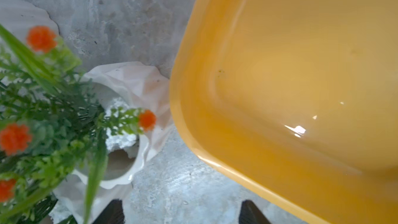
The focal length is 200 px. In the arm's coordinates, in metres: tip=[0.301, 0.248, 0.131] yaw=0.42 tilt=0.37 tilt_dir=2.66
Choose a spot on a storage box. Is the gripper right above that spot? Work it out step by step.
Storage box: at (342, 42)
Going straight down, the gripper lands at: (201, 166)
Error right in the picture ≈ 0.109 m
Error up in the picture ≈ 0.080 m
Picture right, in the arm's axes = (cos(yaw), sin(yaw)) = (cos(0.42), sin(0.42)) = (0.913, 0.408)
Picture up, in the arm's axes = (-sin(yaw), cos(yaw)) = (-0.408, 0.913)
Move = error right × picture right + error up × picture up = 0.109 × (0.913, 0.408) + 0.080 × (-0.408, 0.913) = (0.067, 0.118) m
Target = tip + move = (0.301, 0.248) + (0.067, 0.118) = (0.368, 0.366) m
Length of the move = √(0.067² + 0.118²) = 0.136 m
Lined up (within 0.02 m)? 0.136 ≥ 0.02, so no
